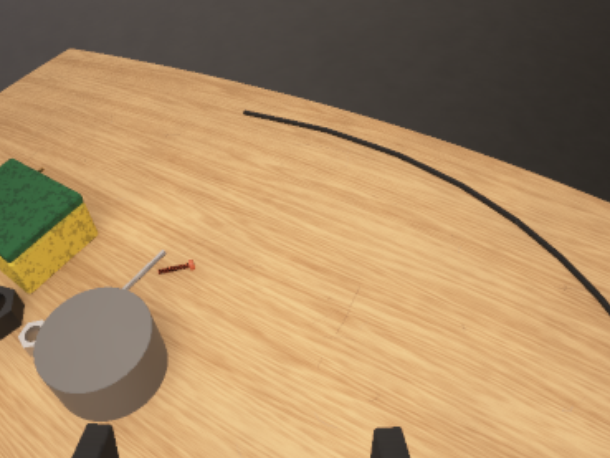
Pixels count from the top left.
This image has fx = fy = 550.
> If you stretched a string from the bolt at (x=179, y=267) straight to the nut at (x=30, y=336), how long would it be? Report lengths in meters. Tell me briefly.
About 0.087m apart.
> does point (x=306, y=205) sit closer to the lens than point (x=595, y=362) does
no
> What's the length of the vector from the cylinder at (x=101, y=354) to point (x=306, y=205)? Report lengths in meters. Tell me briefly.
Somewhere around 0.146m.
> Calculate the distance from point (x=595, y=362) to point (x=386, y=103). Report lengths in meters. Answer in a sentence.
It comes to 1.754m.
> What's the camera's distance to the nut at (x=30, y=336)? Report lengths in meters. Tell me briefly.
Roughly 0.254m.
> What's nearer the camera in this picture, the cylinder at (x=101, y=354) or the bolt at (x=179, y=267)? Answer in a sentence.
It's the cylinder.
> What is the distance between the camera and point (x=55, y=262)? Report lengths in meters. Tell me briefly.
0.287m or so.
